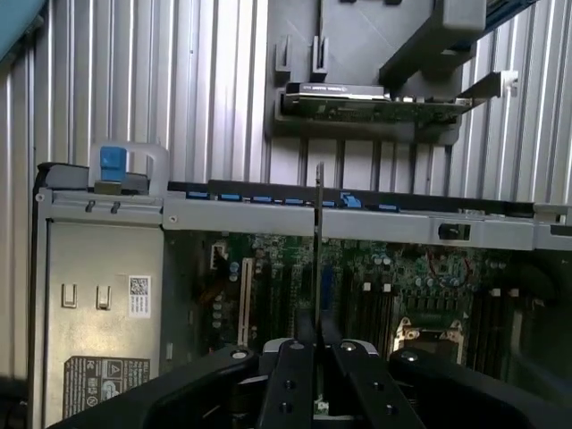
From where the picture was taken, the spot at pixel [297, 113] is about 0.330 m away.
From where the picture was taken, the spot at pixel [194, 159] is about 0.363 m away.
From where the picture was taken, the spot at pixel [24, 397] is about 0.367 m away.
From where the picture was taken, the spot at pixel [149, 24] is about 0.353 m away.
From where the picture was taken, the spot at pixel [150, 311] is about 0.209 m away.
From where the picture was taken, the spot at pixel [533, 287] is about 0.354 m away.
